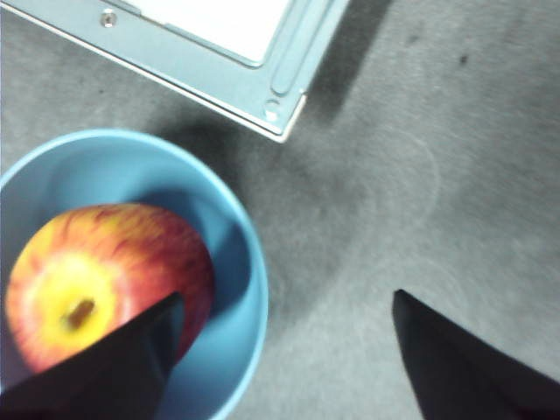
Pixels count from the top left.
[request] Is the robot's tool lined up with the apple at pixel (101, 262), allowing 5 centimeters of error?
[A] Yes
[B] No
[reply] [B] No
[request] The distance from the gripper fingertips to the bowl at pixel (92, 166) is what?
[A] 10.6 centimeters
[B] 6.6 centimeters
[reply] [A] 10.6 centimeters
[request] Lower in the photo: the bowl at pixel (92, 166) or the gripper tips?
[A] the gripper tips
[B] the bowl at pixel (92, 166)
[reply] [A] the gripper tips
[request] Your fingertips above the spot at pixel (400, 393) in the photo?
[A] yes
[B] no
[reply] [A] yes
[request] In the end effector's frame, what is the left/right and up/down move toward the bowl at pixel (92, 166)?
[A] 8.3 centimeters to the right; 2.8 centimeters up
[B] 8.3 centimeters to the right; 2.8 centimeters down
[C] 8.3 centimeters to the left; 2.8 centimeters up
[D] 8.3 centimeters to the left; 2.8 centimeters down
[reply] [C] 8.3 centimeters to the left; 2.8 centimeters up
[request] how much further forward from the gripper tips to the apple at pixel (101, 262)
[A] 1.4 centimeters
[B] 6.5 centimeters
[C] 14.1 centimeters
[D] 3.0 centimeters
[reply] [A] 1.4 centimeters
